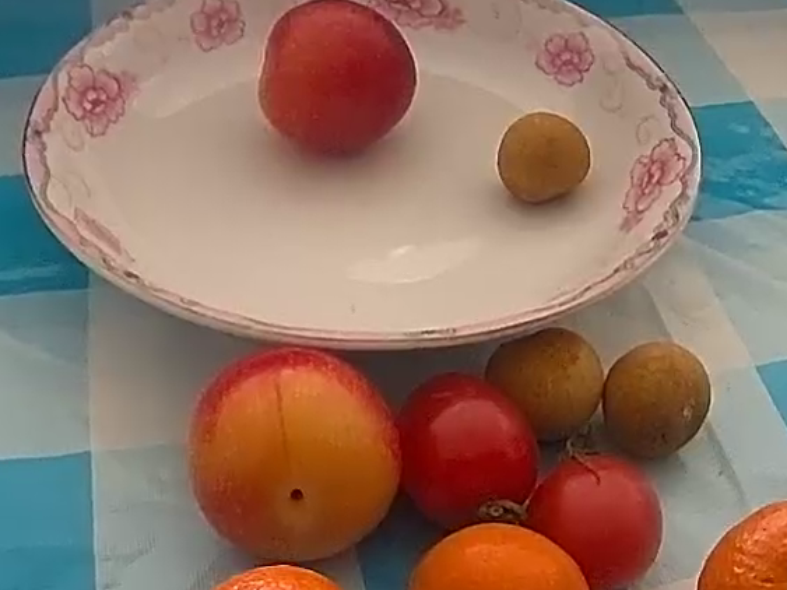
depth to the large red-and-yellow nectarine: 202 mm
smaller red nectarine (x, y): (334, 77)
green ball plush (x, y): Green ball plush not found
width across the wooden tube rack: No wooden tube rack in this image
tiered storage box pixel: Tiered storage box not visible
